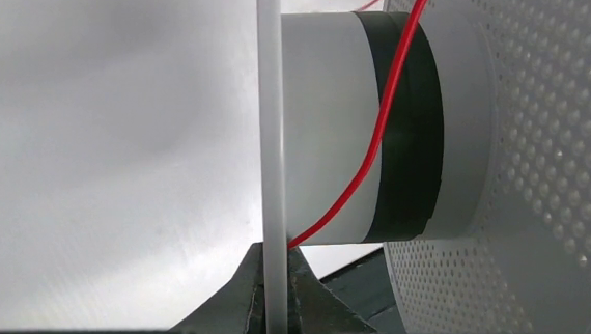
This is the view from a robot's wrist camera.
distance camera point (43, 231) 32.2 cm.
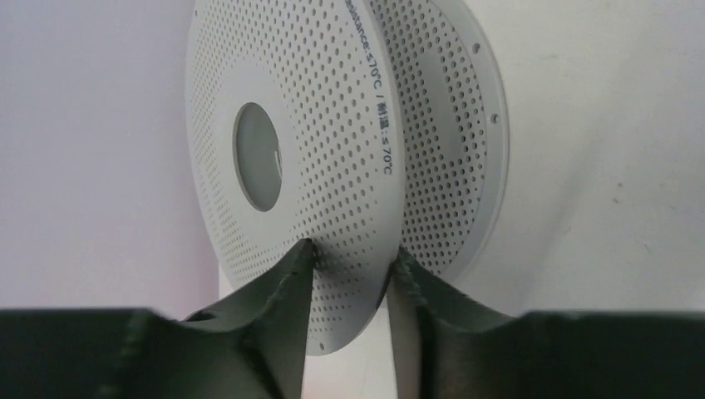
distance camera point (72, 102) 30.9 cm.
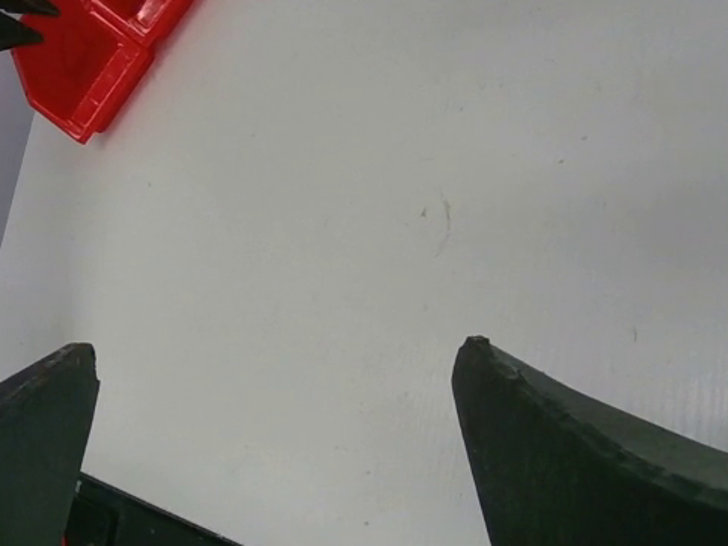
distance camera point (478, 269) 38.7 cm.
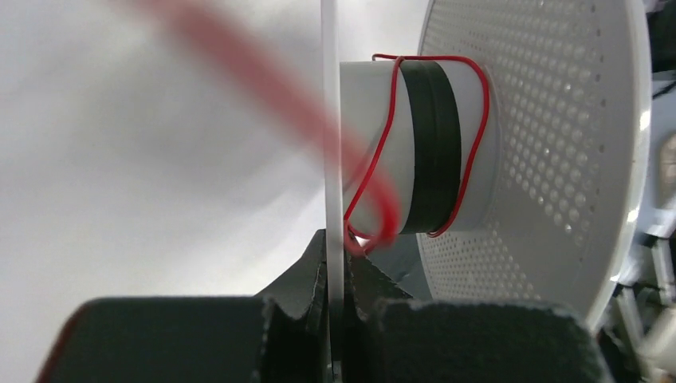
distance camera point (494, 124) 13.7 cm.
